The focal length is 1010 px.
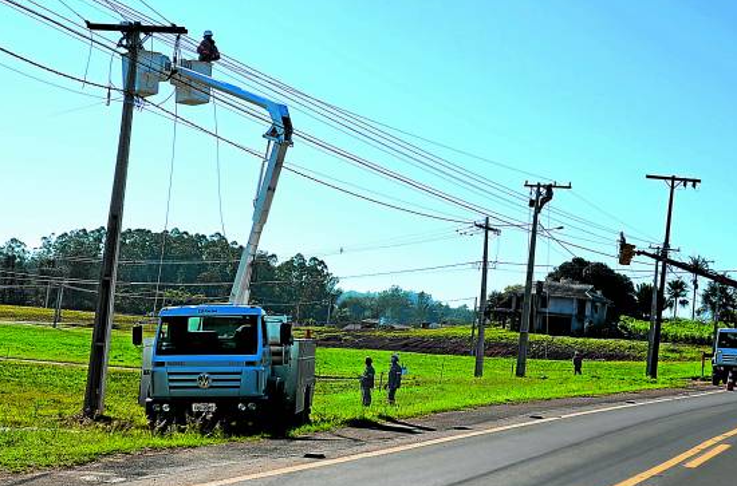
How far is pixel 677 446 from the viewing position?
57.7 feet

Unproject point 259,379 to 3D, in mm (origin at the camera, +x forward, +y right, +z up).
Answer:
(19376, -2103, -2625)

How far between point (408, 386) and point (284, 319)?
2356 cm

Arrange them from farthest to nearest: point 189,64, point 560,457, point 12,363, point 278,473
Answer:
point 12,363, point 189,64, point 560,457, point 278,473

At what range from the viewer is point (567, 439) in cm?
1813

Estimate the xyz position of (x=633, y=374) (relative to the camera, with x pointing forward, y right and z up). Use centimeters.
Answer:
(7081, 1835, -910)

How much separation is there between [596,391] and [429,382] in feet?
33.3

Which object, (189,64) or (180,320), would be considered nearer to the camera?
(180,320)

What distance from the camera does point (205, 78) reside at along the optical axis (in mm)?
25961

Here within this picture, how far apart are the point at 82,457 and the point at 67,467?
744 millimetres

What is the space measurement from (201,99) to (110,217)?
17.6 feet

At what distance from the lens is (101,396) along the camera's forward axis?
21610 mm

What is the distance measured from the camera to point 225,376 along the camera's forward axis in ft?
63.3

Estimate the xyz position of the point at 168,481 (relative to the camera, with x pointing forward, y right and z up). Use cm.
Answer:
(1119, -223, -265)

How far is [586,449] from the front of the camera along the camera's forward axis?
54.5ft

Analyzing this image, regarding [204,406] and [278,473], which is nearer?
[278,473]

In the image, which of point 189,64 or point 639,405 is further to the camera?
point 639,405

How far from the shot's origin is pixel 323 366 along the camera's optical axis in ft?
224

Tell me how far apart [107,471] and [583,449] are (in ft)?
26.5

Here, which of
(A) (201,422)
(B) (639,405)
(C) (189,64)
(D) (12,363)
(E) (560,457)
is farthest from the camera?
(D) (12,363)

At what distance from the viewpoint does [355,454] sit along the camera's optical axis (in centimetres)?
1461

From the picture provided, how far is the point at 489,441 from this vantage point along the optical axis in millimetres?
17327

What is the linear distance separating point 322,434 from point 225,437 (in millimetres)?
1768
